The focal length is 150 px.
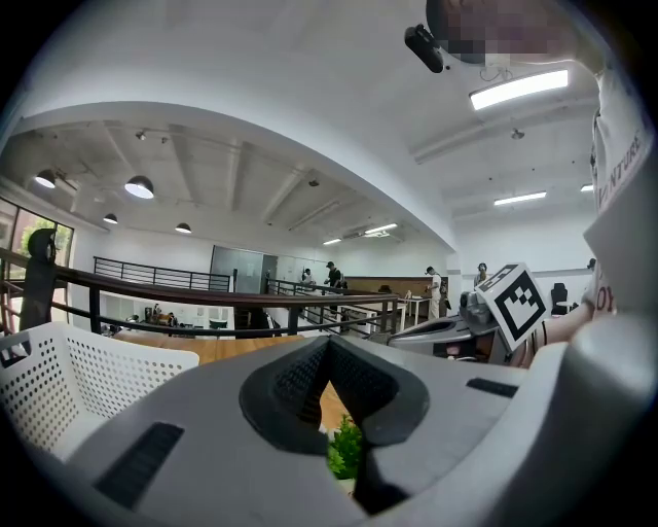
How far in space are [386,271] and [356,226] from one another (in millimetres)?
2034

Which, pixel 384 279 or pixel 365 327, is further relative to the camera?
pixel 384 279

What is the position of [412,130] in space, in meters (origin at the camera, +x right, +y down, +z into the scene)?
(1.434, -2.186, 1.929)

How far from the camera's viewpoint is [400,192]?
6.236 ft

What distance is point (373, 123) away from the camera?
1.80m

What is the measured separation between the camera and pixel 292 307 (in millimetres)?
989

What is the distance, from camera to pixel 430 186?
2.81 meters

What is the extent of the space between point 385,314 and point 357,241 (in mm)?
4888

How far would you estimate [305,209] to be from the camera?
510.5cm

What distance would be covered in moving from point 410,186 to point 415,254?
3.27 metres

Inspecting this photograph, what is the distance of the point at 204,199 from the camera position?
15.018 ft

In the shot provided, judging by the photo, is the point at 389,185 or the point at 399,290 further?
the point at 399,290

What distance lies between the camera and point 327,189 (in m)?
3.93

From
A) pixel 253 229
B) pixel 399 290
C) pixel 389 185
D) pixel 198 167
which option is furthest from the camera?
pixel 253 229

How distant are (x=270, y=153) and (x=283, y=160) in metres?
0.30

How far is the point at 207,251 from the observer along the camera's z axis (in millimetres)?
5305

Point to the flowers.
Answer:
(344,453)

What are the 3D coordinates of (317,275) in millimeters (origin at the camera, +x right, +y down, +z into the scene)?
(-396, 583, 6405)
